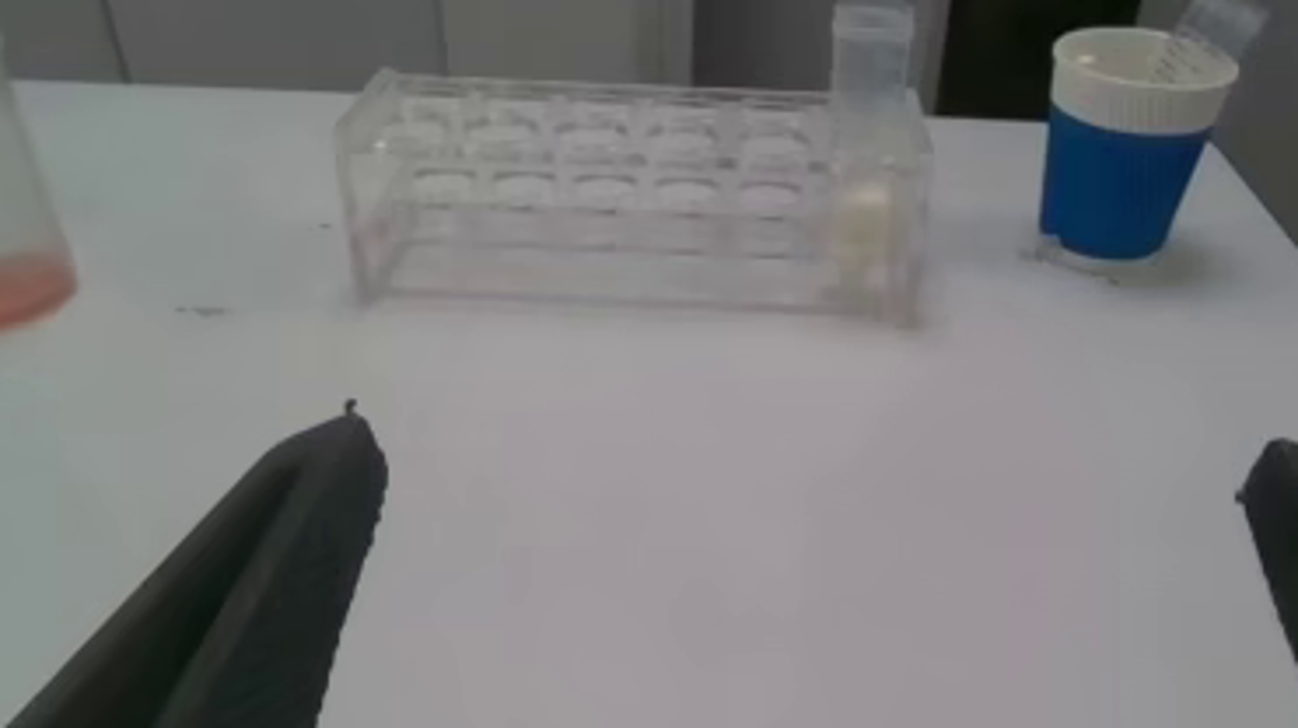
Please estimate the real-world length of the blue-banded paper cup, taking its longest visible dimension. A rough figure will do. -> Roughly 10 cm.
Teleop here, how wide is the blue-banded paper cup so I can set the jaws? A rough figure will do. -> Roughly 6 cm.
